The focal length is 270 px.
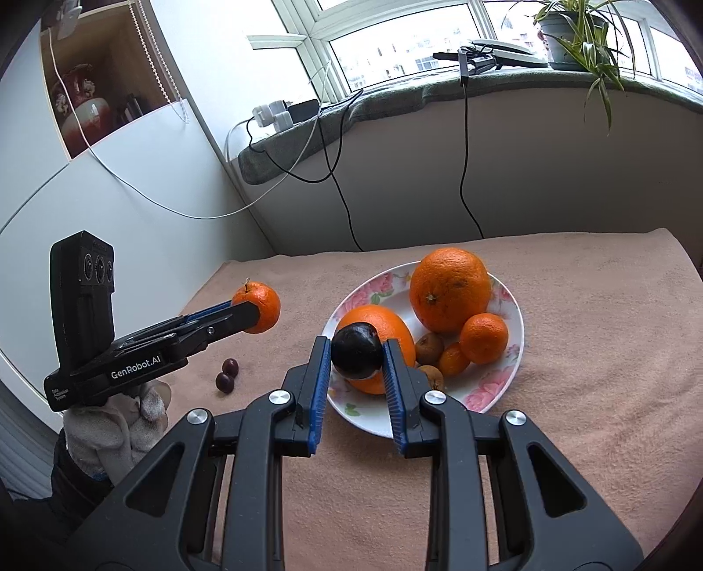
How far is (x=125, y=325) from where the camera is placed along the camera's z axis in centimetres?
34.5

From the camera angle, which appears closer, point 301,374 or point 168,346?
point 301,374

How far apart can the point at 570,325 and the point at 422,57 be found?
1.166 meters

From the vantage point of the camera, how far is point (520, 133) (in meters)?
0.305

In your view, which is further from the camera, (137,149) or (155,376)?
(137,149)

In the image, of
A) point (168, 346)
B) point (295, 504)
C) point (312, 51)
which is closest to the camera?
point (168, 346)

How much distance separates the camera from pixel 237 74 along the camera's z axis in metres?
0.542

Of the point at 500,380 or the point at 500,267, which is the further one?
the point at 500,267

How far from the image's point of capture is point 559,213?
1.162 ft

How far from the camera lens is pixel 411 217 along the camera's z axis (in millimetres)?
470

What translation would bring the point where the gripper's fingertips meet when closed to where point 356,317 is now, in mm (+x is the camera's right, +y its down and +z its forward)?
(1, -6, 75)

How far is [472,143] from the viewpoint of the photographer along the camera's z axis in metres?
0.346

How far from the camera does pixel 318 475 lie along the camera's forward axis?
0.171 meters

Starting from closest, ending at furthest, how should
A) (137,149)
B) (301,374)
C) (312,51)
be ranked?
(301,374) < (137,149) < (312,51)

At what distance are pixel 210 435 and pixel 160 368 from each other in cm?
8.0

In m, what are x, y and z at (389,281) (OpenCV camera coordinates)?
(0.038, 0.004, 0.282)

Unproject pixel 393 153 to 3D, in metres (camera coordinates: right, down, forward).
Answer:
(0.065, -0.202, 0.403)

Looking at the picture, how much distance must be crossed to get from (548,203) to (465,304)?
326mm

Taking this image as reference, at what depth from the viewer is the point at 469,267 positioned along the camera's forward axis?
0.636 ft

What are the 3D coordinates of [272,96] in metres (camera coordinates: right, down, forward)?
(-0.254, -0.565, 0.680)

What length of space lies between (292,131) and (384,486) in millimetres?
530

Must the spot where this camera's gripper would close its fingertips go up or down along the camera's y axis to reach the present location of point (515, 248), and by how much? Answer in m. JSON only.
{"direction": "up", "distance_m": 0.070}

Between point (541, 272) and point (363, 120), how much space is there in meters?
0.340

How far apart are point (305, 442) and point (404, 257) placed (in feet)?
0.989

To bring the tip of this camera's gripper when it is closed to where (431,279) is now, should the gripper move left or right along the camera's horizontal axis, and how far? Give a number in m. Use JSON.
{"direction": "right", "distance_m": 0.060}

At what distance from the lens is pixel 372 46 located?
0.848m

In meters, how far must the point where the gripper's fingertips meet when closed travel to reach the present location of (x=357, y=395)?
0.093
